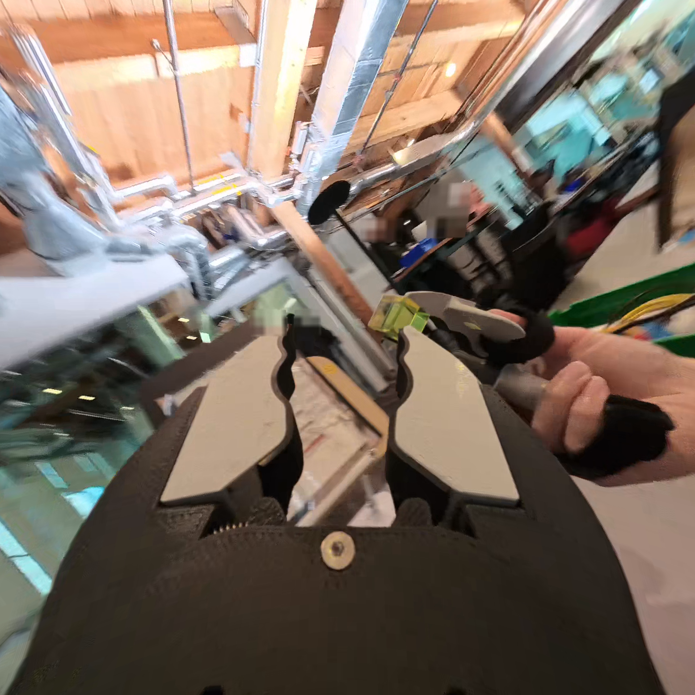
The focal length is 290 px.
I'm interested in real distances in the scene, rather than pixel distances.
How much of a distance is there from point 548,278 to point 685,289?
861mm

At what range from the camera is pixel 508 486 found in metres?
0.06

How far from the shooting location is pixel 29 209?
1.83 metres

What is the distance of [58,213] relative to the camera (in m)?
1.92

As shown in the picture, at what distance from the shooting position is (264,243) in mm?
3336

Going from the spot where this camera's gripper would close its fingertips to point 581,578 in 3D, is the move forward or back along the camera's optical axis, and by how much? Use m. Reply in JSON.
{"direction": "back", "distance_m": 0.094}

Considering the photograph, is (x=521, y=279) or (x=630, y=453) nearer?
(x=630, y=453)

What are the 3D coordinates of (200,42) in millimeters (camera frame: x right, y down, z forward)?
(-988, -2050, 1962)

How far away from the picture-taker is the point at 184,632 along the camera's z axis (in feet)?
0.13

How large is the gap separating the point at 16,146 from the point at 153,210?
0.93 meters

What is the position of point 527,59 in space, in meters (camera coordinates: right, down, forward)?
(2.670, -4.269, 4.323)

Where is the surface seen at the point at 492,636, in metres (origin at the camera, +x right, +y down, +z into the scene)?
(0.020, 0.040, 0.041)

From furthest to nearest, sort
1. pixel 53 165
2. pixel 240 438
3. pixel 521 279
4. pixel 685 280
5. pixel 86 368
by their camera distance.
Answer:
pixel 86 368
pixel 53 165
pixel 521 279
pixel 685 280
pixel 240 438

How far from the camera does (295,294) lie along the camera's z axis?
459.0 centimetres

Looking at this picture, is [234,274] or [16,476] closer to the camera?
[234,274]

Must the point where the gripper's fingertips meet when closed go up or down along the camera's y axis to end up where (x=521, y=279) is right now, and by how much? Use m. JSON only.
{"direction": "up", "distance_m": 0.239}

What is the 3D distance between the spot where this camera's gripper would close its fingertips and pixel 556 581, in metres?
0.11

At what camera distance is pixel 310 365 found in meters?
0.58

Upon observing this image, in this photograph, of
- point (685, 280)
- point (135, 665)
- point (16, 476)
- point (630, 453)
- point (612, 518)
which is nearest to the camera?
point (135, 665)

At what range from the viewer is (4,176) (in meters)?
1.55

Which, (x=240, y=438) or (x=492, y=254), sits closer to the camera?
(x=240, y=438)

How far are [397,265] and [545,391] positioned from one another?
10.052 feet

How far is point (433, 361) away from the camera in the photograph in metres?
0.10

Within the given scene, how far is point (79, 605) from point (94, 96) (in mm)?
3200

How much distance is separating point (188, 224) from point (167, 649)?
414.0 cm

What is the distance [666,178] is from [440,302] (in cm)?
69.0

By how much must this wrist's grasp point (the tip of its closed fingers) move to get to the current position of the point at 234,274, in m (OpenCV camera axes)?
(-1.435, -0.921, 3.570)
